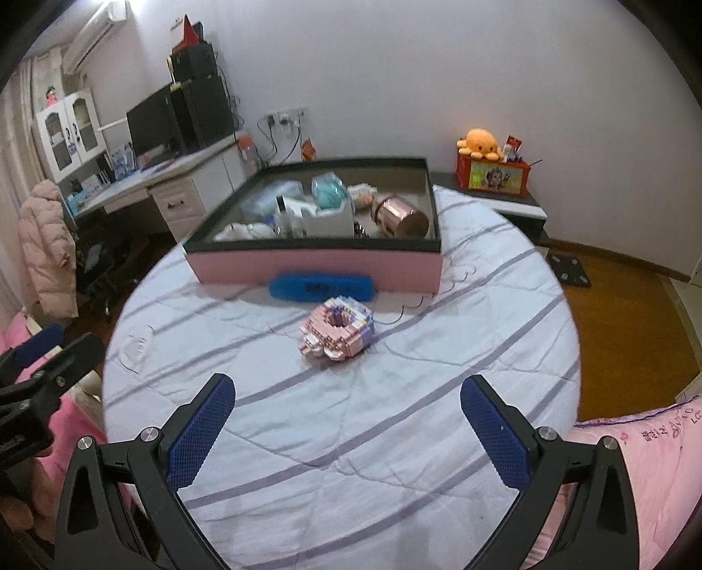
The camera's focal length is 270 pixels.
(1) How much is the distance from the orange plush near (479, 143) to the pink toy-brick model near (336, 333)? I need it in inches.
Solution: roughly 44.3 inches
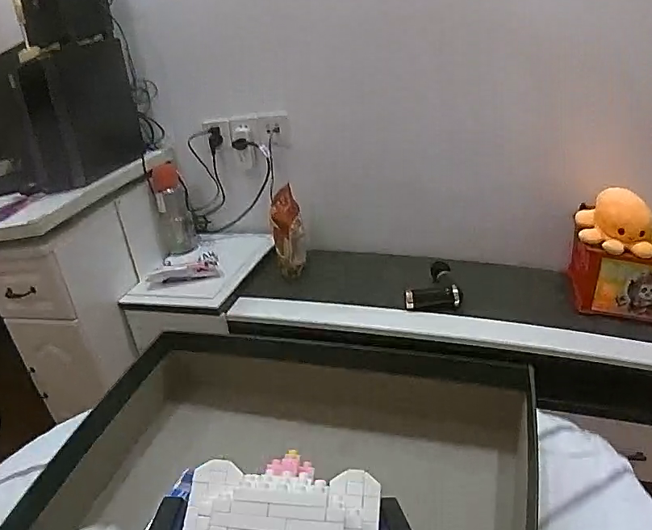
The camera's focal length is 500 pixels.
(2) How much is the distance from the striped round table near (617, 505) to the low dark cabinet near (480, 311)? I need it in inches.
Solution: roughly 32.1 inches
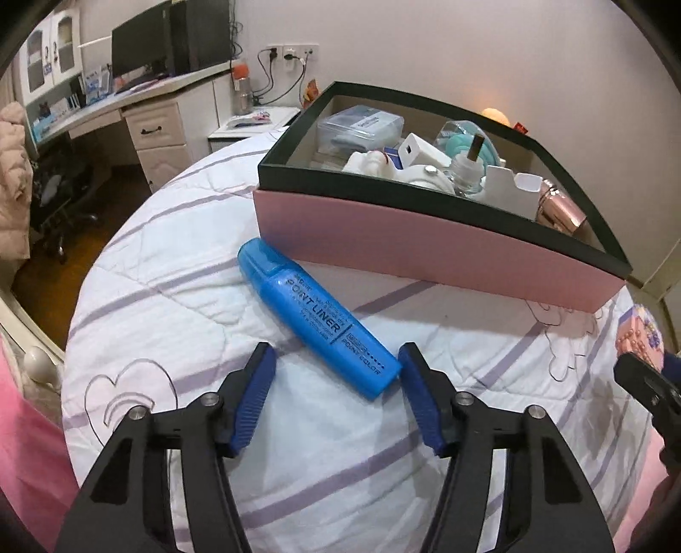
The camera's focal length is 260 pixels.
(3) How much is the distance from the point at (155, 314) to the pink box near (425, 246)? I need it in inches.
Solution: roughly 5.8 inches
